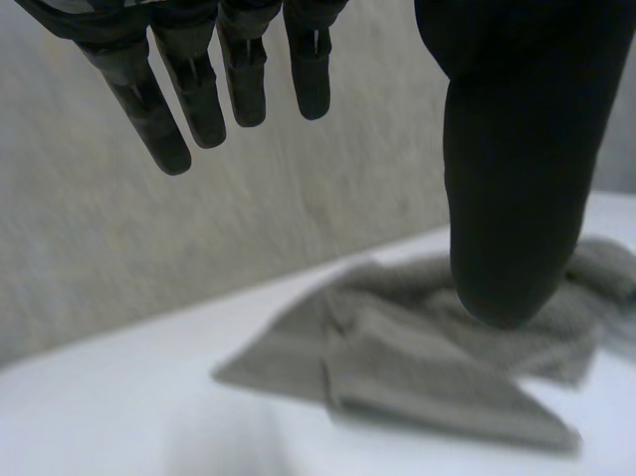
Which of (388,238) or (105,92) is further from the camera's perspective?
(388,238)

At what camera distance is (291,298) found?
610mm

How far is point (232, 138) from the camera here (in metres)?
0.66

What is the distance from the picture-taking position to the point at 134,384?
472mm

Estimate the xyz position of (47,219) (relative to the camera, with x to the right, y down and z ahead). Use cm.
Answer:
(-41.5, -2.9, 59.5)

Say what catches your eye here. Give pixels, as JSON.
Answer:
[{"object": "towel", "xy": [416, 367]}]

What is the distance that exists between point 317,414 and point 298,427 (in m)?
0.02

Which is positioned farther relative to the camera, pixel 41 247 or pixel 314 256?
pixel 314 256

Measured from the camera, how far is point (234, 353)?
49.8 cm

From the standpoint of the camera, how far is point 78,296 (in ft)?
2.08

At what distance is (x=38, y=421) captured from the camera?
437 mm

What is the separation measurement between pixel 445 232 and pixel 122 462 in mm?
658

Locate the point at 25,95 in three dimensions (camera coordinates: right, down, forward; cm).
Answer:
(-41.4, -20.2, 55.0)

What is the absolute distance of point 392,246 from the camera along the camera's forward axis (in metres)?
0.76

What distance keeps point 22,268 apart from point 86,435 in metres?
0.33

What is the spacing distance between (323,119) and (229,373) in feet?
1.50

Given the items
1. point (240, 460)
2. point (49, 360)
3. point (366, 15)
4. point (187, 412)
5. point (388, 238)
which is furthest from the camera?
point (388, 238)

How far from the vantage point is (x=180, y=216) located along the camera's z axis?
25.91 inches
